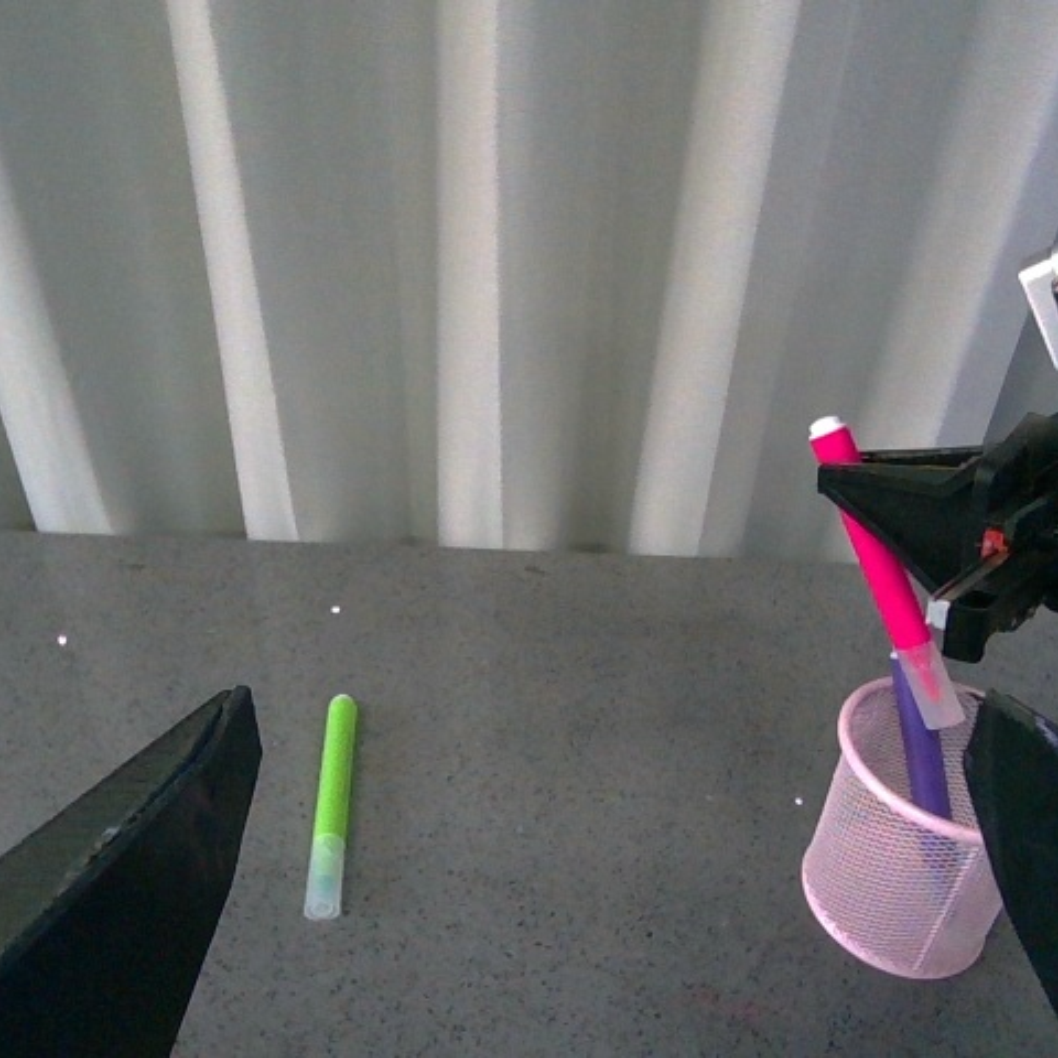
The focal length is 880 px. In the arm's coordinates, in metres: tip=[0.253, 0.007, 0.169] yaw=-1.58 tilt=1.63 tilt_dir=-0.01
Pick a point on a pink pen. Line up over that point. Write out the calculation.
Pink pen: at (829, 439)
Spot straight below the gripper: below the picture
Offset right in the picture ≈ 0.098 m
Offset up in the picture ≈ 0.206 m
Picture right, in the arm's axes = (cos(yaw), sin(yaw)) = (cos(-1.58), sin(-1.58)) = (-0.009, -1.000)
Picture up, in the arm's axes = (-sin(yaw), cos(yaw)) = (1.000, -0.009)
Move = offset right × picture right + offset up × picture up = 0.098 × (-0.009, -1.000) + 0.206 × (1.000, -0.009) = (0.205, -0.100) m
New position = tip + move = (0.253, 0.007) + (0.205, -0.100) = (0.458, -0.093) m
Length of the move = √(0.205² + (-0.100)²) = 0.228 m
Lined up already (within 0.02 m)? 0.228 ≥ 0.02, so no
